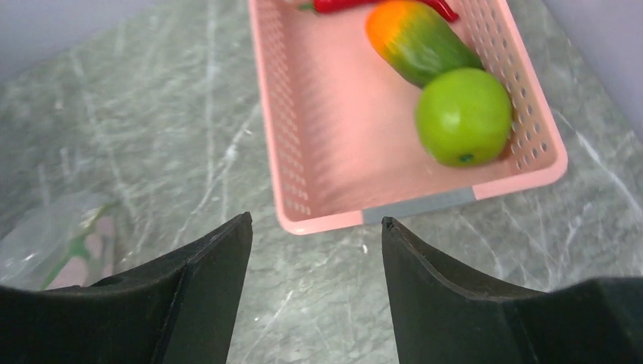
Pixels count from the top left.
Prompt: How far is the green apple from my fingertips (centimeters)? Digits only.
Response: 16.6

Prompt: From the wrist camera, does the pink basket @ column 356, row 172 show up left or right of the gripper?
Response: right

Prompt: How far off is the pink basket from whoever took this picture (centimeters)? Digits only.
Response: 33.5

